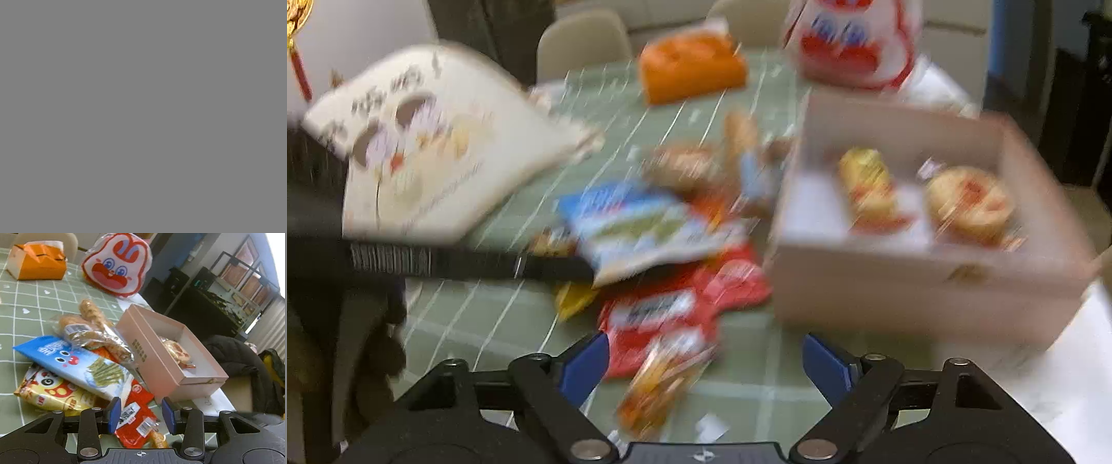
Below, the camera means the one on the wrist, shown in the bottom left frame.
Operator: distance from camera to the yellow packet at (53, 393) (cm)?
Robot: 15.7 centimetres
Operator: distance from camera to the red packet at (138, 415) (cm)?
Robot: 22.0 centimetres
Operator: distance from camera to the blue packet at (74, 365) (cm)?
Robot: 19.0 centimetres
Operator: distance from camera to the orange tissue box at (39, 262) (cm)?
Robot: 33.5 centimetres
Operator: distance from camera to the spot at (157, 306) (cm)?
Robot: 251.0 centimetres
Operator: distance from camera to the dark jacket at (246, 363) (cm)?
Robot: 68.3 centimetres
